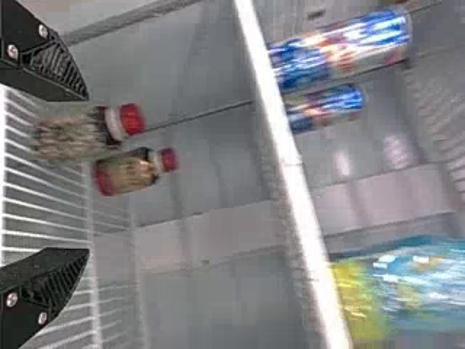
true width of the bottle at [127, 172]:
5.9 cm
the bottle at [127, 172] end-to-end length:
12.6 cm
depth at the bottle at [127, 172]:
48.0 cm
